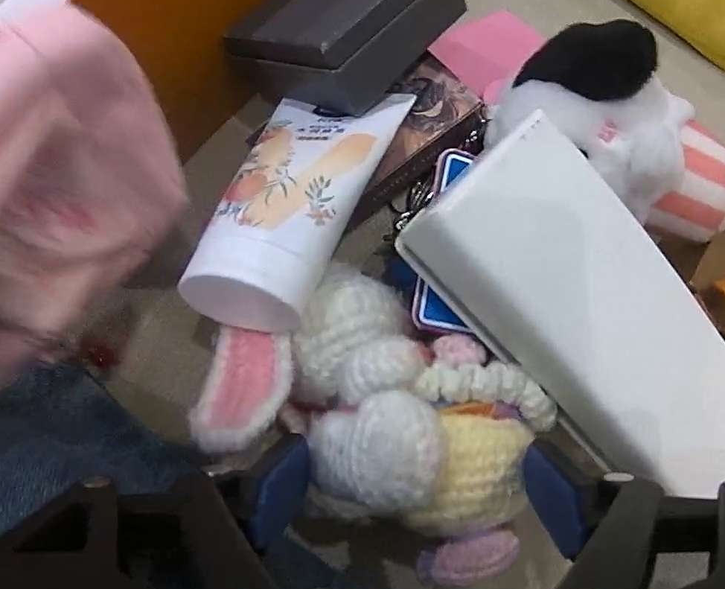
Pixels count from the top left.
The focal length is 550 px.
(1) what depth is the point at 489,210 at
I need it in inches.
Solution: I'd estimate 5.5 in.
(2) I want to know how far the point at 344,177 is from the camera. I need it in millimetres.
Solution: The point at 344,177 sits about 173 mm away.
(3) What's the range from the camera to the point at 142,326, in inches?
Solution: Estimated at 9.1 in.
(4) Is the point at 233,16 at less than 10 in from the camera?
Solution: yes
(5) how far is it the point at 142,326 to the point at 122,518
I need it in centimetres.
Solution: My estimate is 16.3 cm.
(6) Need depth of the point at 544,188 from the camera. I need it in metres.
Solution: I'd estimate 0.143 m.
